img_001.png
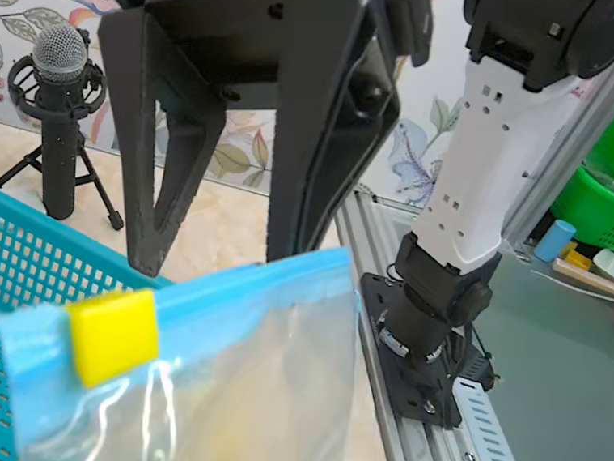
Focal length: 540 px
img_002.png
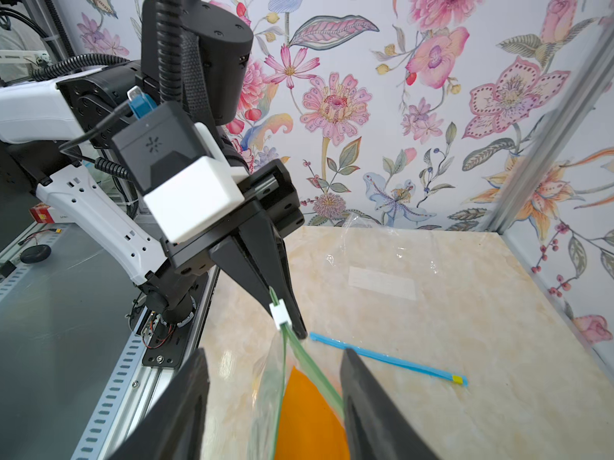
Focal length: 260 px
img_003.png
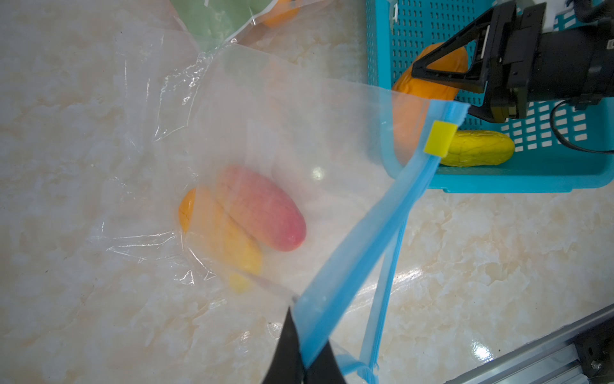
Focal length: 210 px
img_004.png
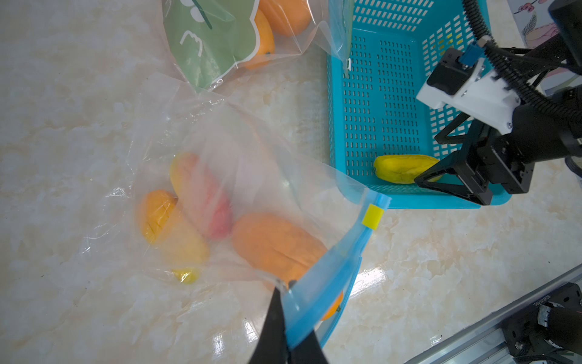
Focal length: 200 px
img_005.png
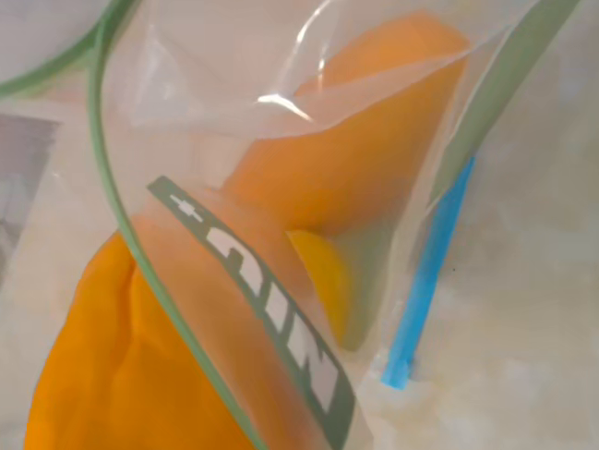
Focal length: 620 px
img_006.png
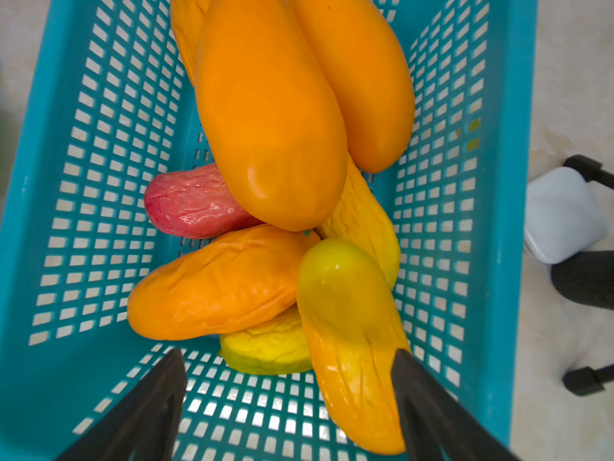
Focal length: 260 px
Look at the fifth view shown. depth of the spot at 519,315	33.6 cm.
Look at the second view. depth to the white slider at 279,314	15.6 cm.
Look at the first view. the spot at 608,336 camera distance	87.1 cm.
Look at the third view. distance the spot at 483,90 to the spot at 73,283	46.5 cm.
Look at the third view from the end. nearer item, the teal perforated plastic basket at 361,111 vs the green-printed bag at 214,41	The green-printed bag.
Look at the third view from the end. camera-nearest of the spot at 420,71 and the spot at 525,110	The spot at 525,110.
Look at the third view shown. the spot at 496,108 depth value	21.3 cm.
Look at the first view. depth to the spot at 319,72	14.8 cm.
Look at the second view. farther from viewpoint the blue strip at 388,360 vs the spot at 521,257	The spot at 521,257.
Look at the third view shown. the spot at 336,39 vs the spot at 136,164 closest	The spot at 136,164.
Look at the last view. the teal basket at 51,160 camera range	13.3 cm.
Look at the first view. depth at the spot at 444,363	64.0 cm.
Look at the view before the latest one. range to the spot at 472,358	34.1 cm.
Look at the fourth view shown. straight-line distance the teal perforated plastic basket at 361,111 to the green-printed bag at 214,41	25.2 cm.
